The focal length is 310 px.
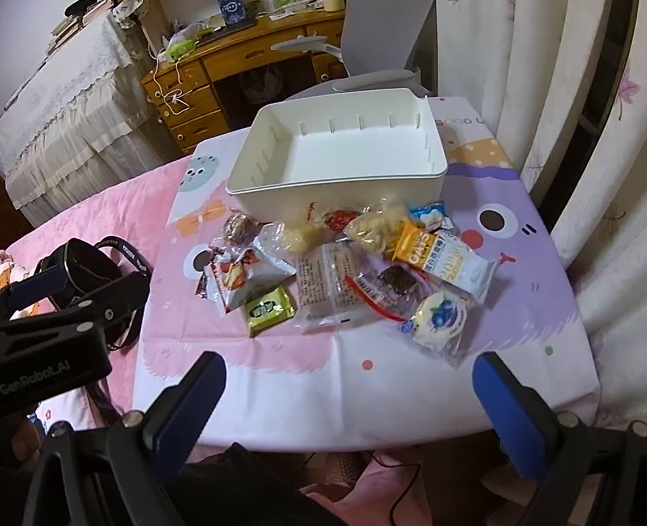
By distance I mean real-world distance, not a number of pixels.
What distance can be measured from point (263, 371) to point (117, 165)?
1.662 meters

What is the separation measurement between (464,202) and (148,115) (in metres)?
1.621

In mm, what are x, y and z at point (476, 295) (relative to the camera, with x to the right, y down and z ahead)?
(174, 37, 315)

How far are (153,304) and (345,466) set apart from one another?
2.262 ft

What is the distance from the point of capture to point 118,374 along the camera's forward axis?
55.2cm

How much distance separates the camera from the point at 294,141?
59.0 cm

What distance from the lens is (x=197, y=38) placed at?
119.0cm

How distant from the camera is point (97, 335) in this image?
8.8 centimetres

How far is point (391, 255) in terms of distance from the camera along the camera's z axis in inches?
14.89

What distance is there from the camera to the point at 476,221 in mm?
407

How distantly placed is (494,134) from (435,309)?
0.432m

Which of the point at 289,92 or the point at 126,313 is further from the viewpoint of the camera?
the point at 289,92

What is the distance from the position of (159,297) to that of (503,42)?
2.423ft

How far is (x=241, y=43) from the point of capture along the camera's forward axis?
41.91 inches

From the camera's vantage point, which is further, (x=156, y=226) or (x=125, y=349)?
(x=156, y=226)

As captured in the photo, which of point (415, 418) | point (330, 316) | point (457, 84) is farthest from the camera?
point (457, 84)

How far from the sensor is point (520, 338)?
12.13 inches

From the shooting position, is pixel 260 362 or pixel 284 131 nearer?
pixel 260 362

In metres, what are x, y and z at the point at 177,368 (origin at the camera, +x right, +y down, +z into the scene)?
(-0.216, 0.152, 0.391)

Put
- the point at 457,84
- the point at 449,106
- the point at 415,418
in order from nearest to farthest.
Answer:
1. the point at 415,418
2. the point at 449,106
3. the point at 457,84

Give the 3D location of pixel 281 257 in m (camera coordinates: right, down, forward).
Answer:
(-0.055, -0.008, 0.396)

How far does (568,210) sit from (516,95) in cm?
21.3

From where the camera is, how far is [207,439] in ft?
1.080
